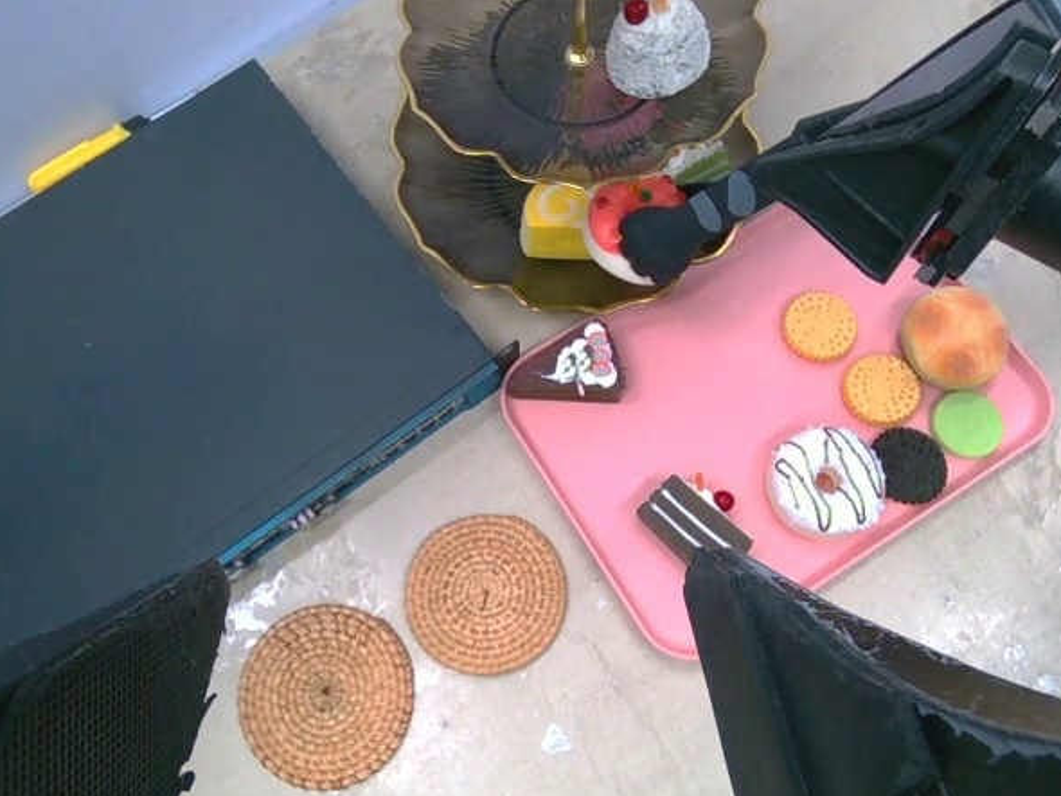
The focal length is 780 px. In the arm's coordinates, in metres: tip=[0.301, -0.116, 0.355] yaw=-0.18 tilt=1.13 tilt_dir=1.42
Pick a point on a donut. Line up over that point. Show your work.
Donut: pixel (824, 480)
Spot straight below the gripper: (524, 642)
Error right in the image ~ 0.181 m
Error up in the image ~ 0.093 m
Image right, in the arm's axes = (cos(yaw), sin(yaw)) = (cos(-0.18), sin(-0.18)) = (0.984, -0.179)
Image up, in the arm's axes = (-sin(yaw), cos(yaw)) = (0.179, 0.984)
Move = error right * image right + error up * image up = 0.181 * (0.984, -0.179) + 0.093 * (0.179, 0.984) = (0.195, 0.059) m
Goal = tip + move = (0.301, -0.116) + (0.195, 0.059) = (0.496, -0.057) m
Length of the move = sqrt(0.195**2 + 0.059**2) = 0.204 m
Lined up before the move (within 0.02 m)? 0.204 >= 0.02, so no
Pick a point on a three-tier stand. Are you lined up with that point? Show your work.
Three-tier stand: pixel (455, 205)
Spot straight below the gripper: (524, 642)
Error right in the image ~ -0.045 m
Error up in the image ~ 0.286 m
Image right, in the arm's axes = (cos(yaw), sin(yaw)) = (cos(-0.18), sin(-0.18)) = (0.984, -0.179)
Image up, in the arm's axes = (-sin(yaw), cos(yaw)) = (0.179, 0.984)
Move = error right * image right + error up * image up = -0.045 * (0.984, -0.179) + 0.286 * (0.179, 0.984) = (0.007, 0.289) m
Goal = tip + move = (0.301, -0.116) + (0.007, 0.289) = (0.308, 0.173) m
Length of the move = sqrt(0.007**2 + 0.289**2) = 0.289 m
Lined up (within 0.02 m)? 0.289 >= 0.02, so no
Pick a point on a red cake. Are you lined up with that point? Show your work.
Red cake: pixel (612, 214)
Spot straight below the gripper: (524, 642)
Error right in the image ~ 0.053 m
Error up in the image ~ 0.228 m
Image right, in the arm's axes = (cos(yaw), sin(yaw)) = (cos(-0.18), sin(-0.18)) = (0.984, -0.179)
Image up, in the arm's axes = (-sin(yaw), cos(yaw)) = (0.179, 0.984)
Move = error right * image right + error up * image up = 0.053 * (0.984, -0.179) + 0.228 * (0.179, 0.984) = (0.093, 0.215) m
Goal = tip + move = (0.301, -0.116) + (0.093, 0.215) = (0.394, 0.099) m
Length of the move = sqrt(0.093**2 + 0.215**2) = 0.234 m
Lined up (within 0.02 m)? 0.234 >= 0.02, so no
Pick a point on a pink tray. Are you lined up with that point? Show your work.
Pink tray: pixel (743, 385)
Spot straight below the gripper: (524, 642)
Error right in the image ~ 0.143 m
Error up in the image ~ 0.162 m
Image right, in the arm's axes = (cos(yaw), sin(yaw)) = (cos(-0.18), sin(-0.18)) = (0.984, -0.179)
Image up, in the arm's axes = (-sin(yaw), cos(yaw)) = (0.179, 0.984)
Move = error right * image right + error up * image up = 0.143 * (0.984, -0.179) + 0.162 * (0.179, 0.984) = (0.170, 0.134) m
Goal = tip + move = (0.301, -0.116) + (0.170, 0.134) = (0.471, 0.018) m
Length of the move = sqrt(0.170**2 + 0.134**2) = 0.216 m
Lined up (within 0.02 m)? 0.216 >= 0.02, so no
